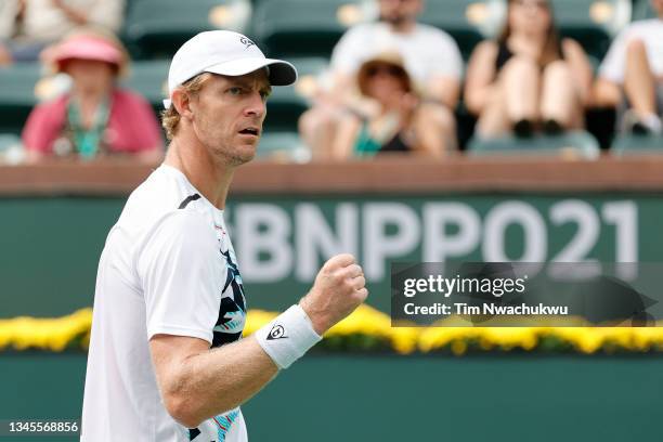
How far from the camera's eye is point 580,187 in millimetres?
11437

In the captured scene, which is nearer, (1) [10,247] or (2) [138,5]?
(1) [10,247]

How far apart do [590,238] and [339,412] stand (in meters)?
1.36

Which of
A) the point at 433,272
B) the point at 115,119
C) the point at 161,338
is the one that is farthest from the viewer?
the point at 115,119

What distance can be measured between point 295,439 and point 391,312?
720 millimetres

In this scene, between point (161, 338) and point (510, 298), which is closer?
point (161, 338)

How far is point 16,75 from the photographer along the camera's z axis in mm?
15844

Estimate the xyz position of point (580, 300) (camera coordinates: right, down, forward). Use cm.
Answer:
(111, 35, 1140)

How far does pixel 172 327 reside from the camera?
5.37 m

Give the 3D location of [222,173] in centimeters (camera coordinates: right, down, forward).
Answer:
(-25, -11, 599)

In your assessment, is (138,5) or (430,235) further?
(138,5)

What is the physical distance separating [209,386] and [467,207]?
6318mm

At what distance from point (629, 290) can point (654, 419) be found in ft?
1.89

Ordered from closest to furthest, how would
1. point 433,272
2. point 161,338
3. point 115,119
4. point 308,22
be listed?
point 161,338, point 433,272, point 115,119, point 308,22

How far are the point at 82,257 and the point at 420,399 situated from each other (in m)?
1.68

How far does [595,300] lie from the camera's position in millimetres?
11367

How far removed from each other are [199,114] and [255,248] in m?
5.84

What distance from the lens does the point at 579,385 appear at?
11.4 metres

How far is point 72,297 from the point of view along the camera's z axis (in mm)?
11734

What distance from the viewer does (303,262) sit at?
1156cm

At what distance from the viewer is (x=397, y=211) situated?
11.5 meters

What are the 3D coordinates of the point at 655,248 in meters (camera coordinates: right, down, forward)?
(1.44, 0.12, 11.37)

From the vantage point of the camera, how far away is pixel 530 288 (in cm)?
1127
